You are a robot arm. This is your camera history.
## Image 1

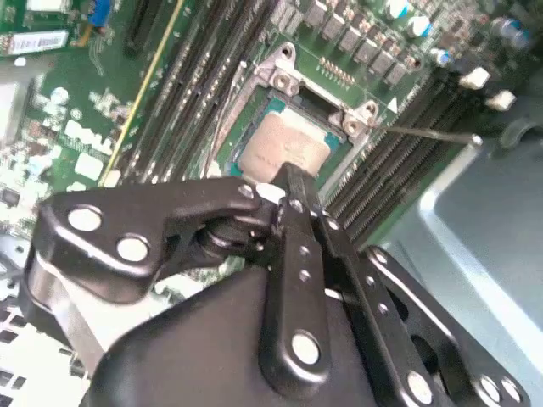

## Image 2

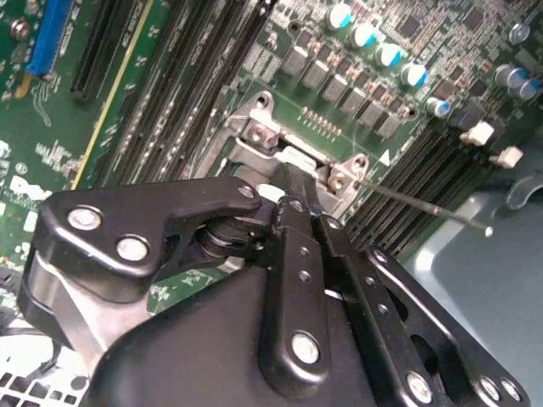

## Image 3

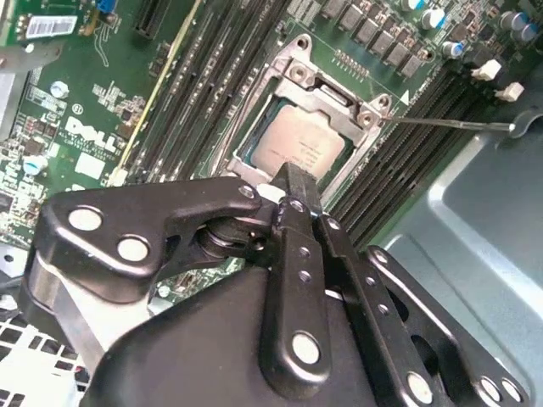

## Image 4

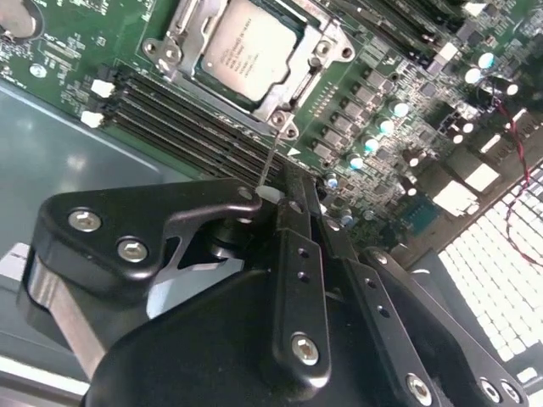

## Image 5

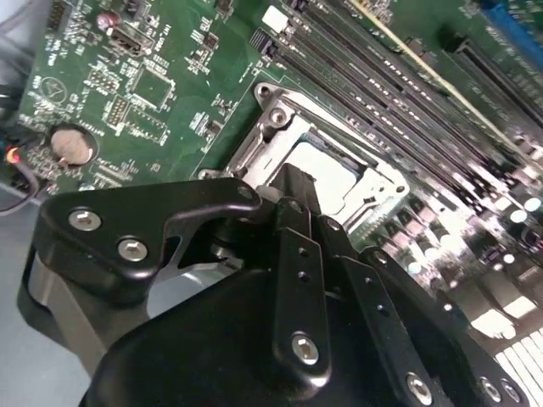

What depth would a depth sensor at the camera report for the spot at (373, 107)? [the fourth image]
20.7cm
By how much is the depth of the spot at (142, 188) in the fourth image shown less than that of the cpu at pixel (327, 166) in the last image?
9.0cm
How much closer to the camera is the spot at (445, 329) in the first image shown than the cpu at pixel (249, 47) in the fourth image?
8.8cm
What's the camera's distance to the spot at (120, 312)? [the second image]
6.6cm
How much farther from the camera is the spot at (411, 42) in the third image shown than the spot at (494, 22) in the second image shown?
3.4cm
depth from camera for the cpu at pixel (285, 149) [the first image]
19.3cm
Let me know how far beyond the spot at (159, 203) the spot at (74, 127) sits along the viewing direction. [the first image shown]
10.8cm
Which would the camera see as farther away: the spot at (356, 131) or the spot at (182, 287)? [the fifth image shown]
the spot at (182, 287)
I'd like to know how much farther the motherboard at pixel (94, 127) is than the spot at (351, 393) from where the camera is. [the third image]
11.5cm
